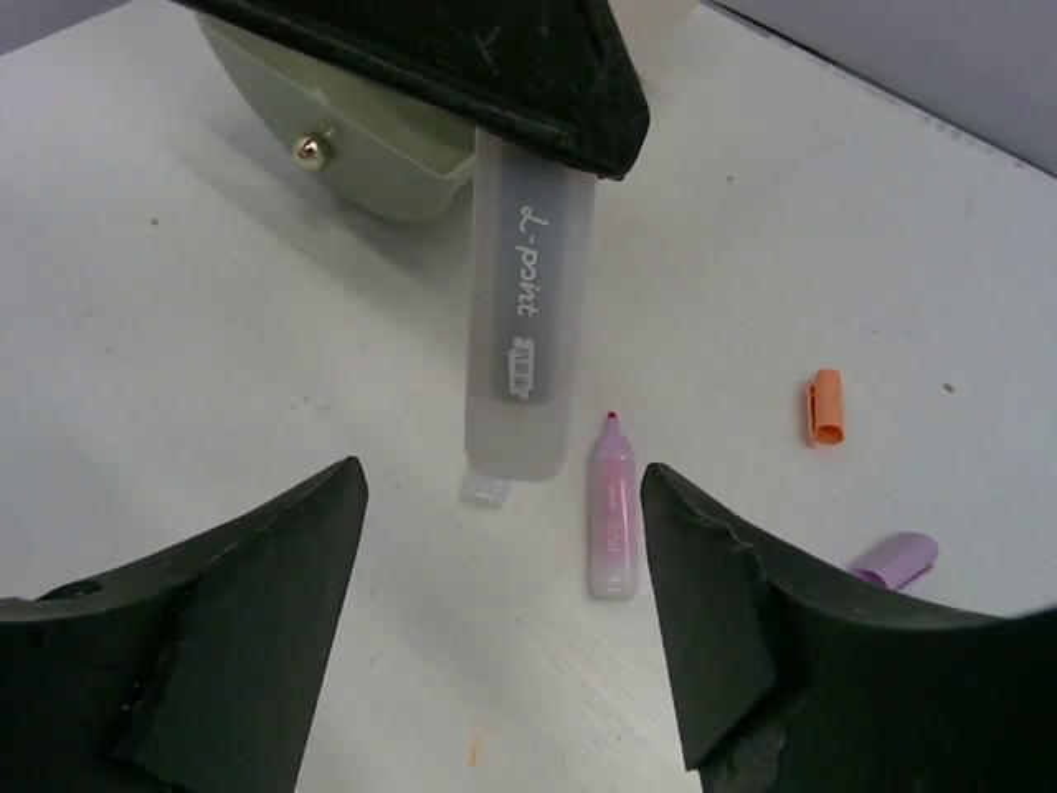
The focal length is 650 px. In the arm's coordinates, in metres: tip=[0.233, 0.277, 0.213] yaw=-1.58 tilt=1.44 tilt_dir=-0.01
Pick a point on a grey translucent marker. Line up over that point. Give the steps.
Grey translucent marker: at (529, 316)
Going straight down, the gripper lands at: (501, 478)
Error right in the picture ~ 0.006 m
Error up in the picture ~ 0.019 m
Picture right, in the arm's axes = (cos(yaw), sin(yaw)) = (cos(-1.58), sin(-1.58)) = (-0.009, -1.000)
Picture up, in the arm's axes = (-sin(yaw), cos(yaw)) = (1.000, -0.009)
Move = error right * picture right + error up * picture up = 0.006 * (-0.009, -1.000) + 0.019 * (1.000, -0.009) = (0.019, -0.006) m
Target = tip + move = (0.233, 0.277) + (0.019, -0.006) = (0.252, 0.271) m
Distance to move = sqrt(0.019**2 + (-0.006)**2) = 0.01992 m
Lined up already (within 0.02 m)? 0.01992 < 0.02, so yes
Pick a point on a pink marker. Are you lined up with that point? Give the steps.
Pink marker: at (611, 514)
Going straight down, the gripper lands at: (501, 478)
Error right in the picture ~ 0.051 m
Error up in the picture ~ 0.064 m (measured parallel to the ground, though from here the point appears below the landing spot)
Picture right, in the arm's axes = (cos(yaw), sin(yaw)) = (cos(-1.58), sin(-1.58)) = (-0.009, -1.000)
Picture up, in the arm's axes = (-sin(yaw), cos(yaw)) = (1.000, -0.009)
Move = error right * picture right + error up * picture up = 0.051 * (-0.009, -1.000) + 0.064 * (1.000, -0.009) = (0.064, -0.052) m
Target = tip + move = (0.233, 0.277) + (0.064, -0.052) = (0.297, 0.225) m
Distance to move = sqrt(0.064**2 + (-0.052)**2) = 0.082 m
Lined up (within 0.02 m)? 0.082 >= 0.02, so no
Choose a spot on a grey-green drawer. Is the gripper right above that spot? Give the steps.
Grey-green drawer: at (355, 134)
Going straight down, the gripper lands at: (501, 478)
Error right in the picture ~ -0.092 m
Error up in the picture ~ 0.260 m
Picture right, in the arm's axes = (cos(yaw), sin(yaw)) = (cos(-1.58), sin(-1.58)) = (-0.009, -1.000)
Picture up, in the arm's axes = (-sin(yaw), cos(yaw)) = (1.000, -0.009)
Move = error right * picture right + error up * picture up = -0.092 * (-0.009, -1.000) + 0.260 * (1.000, -0.009) = (0.261, 0.090) m
Target = tip + move = (0.233, 0.277) + (0.261, 0.090) = (0.494, 0.367) m
Distance to move = sqrt(0.261**2 + 0.090**2) = 0.276 m
Lined up (within 0.02 m)? 0.276 >= 0.02, so no
